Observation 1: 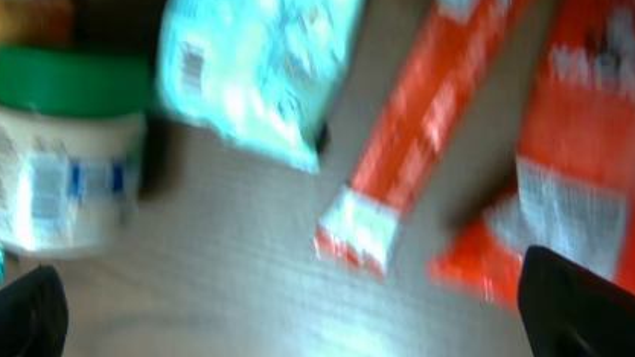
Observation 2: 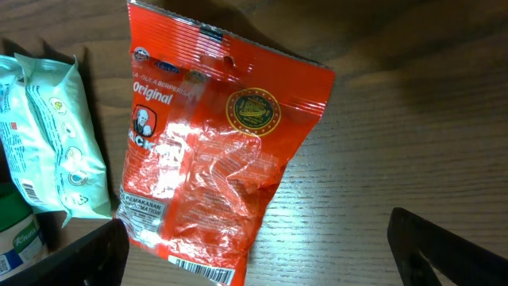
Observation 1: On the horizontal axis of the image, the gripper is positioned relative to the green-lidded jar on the right.
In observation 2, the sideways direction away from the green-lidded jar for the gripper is right.
